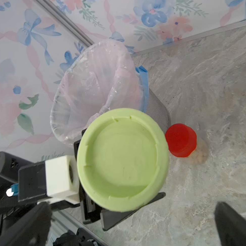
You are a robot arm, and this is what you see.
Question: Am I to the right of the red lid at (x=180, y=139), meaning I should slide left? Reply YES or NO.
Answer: NO

